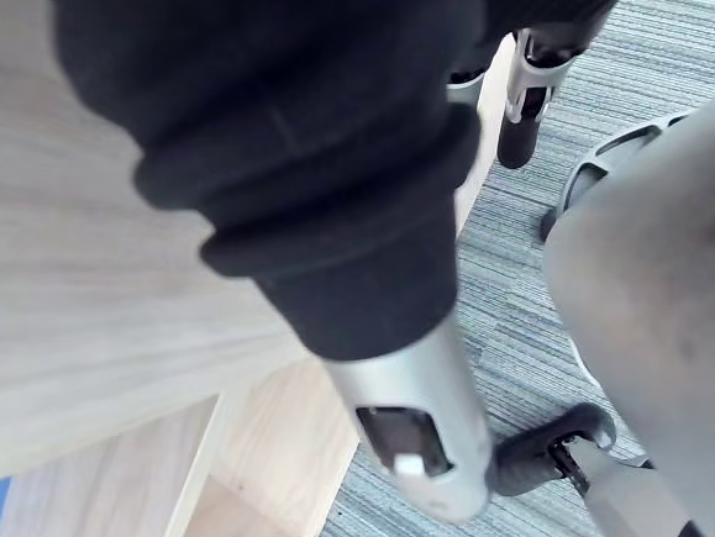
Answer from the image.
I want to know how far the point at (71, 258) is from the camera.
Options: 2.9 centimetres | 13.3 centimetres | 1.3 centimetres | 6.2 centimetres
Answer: 6.2 centimetres
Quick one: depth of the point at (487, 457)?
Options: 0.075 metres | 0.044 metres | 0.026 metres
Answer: 0.075 metres
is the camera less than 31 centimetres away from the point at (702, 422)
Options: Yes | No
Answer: Yes
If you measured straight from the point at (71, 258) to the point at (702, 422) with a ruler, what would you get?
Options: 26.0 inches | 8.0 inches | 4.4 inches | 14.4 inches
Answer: 8.0 inches
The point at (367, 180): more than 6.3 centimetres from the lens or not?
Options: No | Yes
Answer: No
